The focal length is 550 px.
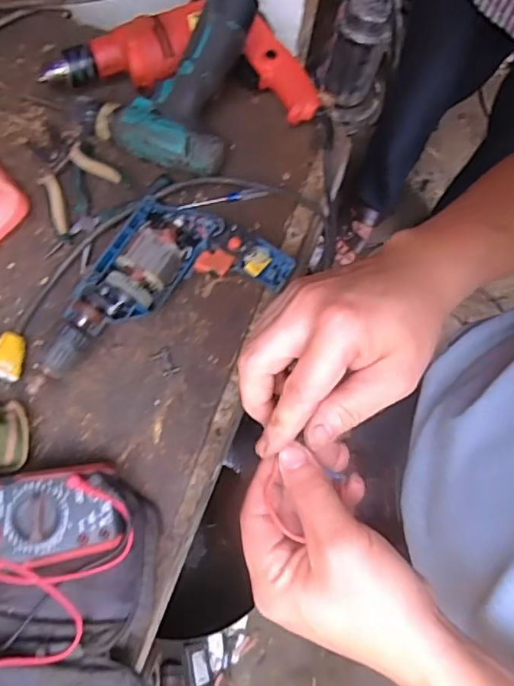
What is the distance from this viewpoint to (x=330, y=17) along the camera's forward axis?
4.585ft

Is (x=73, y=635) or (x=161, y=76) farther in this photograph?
(x=161, y=76)

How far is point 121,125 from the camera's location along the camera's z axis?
1.926ft

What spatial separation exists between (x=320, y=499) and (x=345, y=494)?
0.038 metres

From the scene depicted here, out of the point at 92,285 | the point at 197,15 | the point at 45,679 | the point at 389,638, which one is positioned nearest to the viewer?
the point at 389,638

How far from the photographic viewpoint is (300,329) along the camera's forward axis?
12.07 inches

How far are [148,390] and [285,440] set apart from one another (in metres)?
0.277

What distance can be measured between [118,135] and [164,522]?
1.345 feet

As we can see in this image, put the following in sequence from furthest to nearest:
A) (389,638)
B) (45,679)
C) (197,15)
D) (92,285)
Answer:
1. (197,15)
2. (92,285)
3. (45,679)
4. (389,638)

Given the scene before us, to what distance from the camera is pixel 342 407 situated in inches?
11.92

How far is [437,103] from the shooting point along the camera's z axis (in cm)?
96.7

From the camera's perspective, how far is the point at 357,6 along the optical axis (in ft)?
4.098

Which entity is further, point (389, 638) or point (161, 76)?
point (161, 76)

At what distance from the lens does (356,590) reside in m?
0.277

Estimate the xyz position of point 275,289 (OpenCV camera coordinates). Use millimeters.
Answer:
(17, -57, 590)

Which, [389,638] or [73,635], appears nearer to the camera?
[389,638]

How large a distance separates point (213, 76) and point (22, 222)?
259 mm

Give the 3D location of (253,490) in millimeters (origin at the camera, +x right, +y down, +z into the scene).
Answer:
(-3, 83, 314)

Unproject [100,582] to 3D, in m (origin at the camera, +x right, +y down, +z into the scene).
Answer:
(-0.143, 0.216, 0.492)

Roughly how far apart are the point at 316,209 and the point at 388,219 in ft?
2.769

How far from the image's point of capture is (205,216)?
0.585 meters

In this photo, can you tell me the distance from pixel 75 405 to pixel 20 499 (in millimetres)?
108

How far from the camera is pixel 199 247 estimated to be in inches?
22.61
